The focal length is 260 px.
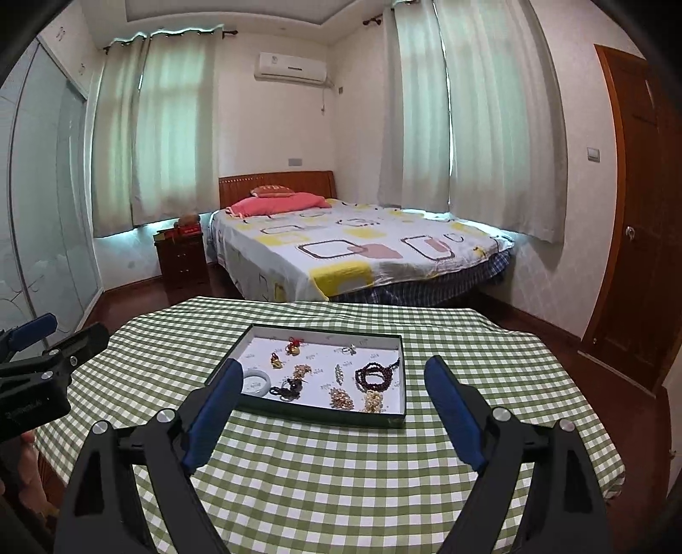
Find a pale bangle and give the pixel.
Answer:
[256, 382]

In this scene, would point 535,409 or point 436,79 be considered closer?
point 535,409

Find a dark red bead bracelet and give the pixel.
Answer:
(375, 375)

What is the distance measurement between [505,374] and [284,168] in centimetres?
287.9

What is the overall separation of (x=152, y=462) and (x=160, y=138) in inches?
107.37

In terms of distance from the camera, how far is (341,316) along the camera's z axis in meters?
0.661

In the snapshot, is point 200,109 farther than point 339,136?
No

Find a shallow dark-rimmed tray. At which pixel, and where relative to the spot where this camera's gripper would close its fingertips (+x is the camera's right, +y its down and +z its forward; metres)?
(320, 416), offset (-0.019, 0.145, 0.228)

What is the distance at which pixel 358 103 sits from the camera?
2.252m

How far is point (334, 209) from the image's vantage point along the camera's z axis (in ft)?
7.401

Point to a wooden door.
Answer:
(635,213)

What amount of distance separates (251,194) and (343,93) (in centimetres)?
162.2

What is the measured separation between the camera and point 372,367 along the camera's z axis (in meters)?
0.477

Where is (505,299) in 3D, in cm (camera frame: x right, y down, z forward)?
(123.1, 4.4, 156.1)

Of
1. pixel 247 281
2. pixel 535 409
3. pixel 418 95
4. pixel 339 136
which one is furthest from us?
pixel 339 136

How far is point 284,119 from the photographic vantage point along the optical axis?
7.963 ft

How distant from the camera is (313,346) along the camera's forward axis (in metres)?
0.546

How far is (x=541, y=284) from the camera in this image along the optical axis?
4.268ft

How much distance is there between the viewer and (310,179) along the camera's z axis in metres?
2.823

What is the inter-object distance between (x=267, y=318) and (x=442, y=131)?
183.5cm

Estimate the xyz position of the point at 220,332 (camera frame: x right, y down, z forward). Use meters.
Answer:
(-0.275, 0.096, 0.599)
